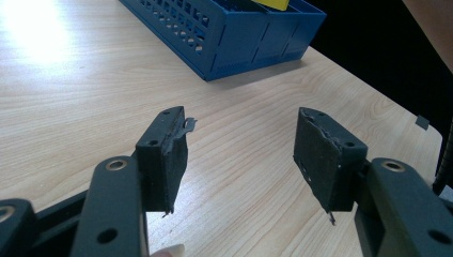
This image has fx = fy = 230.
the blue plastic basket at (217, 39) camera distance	26.6 cm
